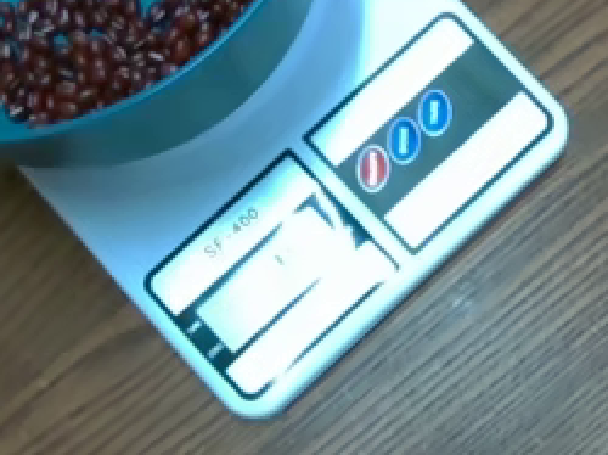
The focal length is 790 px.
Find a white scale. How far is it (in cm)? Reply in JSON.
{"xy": [268, 234], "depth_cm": 26.6}
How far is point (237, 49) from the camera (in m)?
0.20
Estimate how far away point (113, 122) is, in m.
0.20
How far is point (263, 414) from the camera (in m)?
0.26
